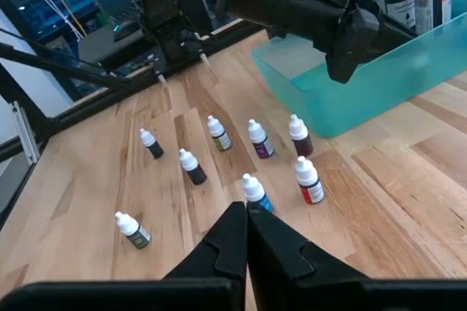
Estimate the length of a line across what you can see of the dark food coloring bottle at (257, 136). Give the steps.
Physical size ≈ 4.8 cm
Endpoints: (249, 120), (268, 157)
Apparent size = √((268 - 249)² + (157 - 120)²) = 42 px
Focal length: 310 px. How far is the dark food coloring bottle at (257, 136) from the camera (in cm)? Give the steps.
Distance from the camera = focal length × physical size / apparent size = 310 × 4.8 / 42 = 35.4 cm
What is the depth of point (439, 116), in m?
0.30
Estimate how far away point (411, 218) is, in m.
0.24
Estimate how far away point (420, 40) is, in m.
0.29
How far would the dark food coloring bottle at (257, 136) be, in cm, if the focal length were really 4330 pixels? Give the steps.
Distance from the camera = focal length × physical size / apparent size = 4330 × 4.8 / 42 = 494.9 cm
